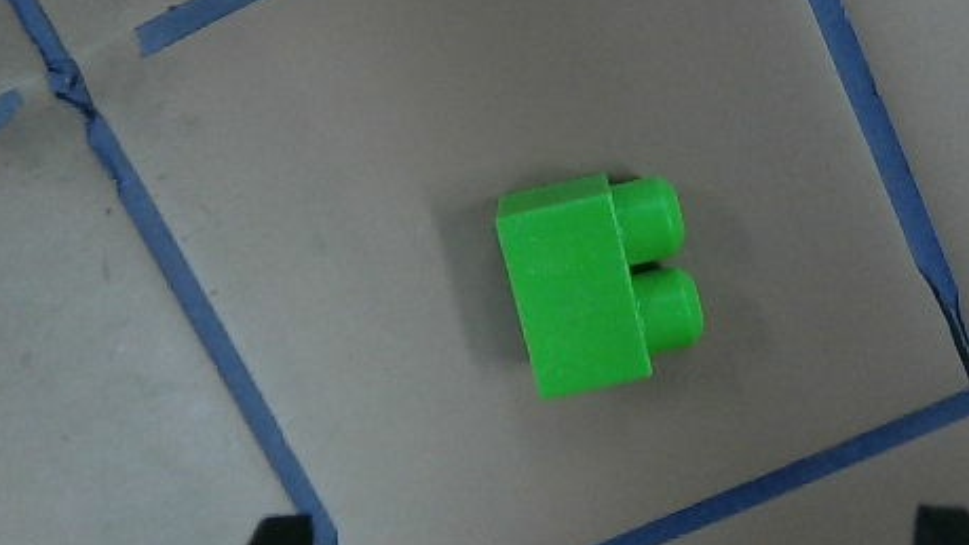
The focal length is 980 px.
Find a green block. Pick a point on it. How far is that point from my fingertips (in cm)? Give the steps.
Where the fingertips would meet: at (608, 533), depth ~ 16.0 cm
Green block: at (585, 286), depth ~ 31.0 cm
Ahead = object depth - fingertip depth = 31.0 - 16.0 = 15.0 cm
Right of the fingertips ~ 0.4 cm
Down from the fingertips ~ -2.4 cm
Total distance = sqrt(ahead**2 + right**2 + down**2) = sqrt(15.0**2 + 0.4**2 + (-2.4)**2) = 15.2 cm
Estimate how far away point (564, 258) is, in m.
0.308
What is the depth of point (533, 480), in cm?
35.9
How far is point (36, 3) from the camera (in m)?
0.325
